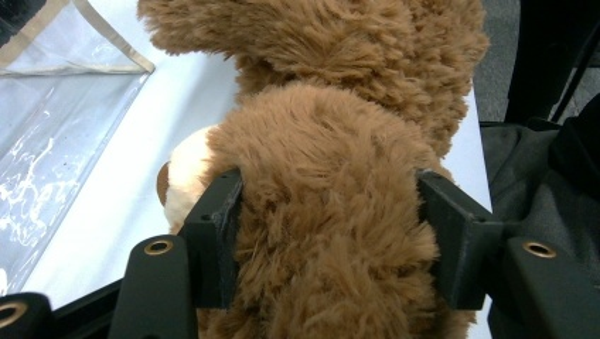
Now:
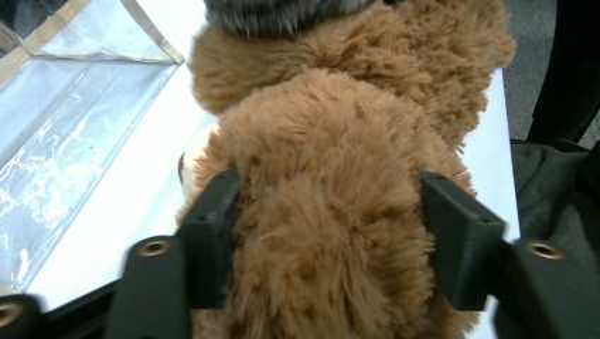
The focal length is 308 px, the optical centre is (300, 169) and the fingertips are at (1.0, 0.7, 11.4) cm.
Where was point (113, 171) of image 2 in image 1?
[90, 186]
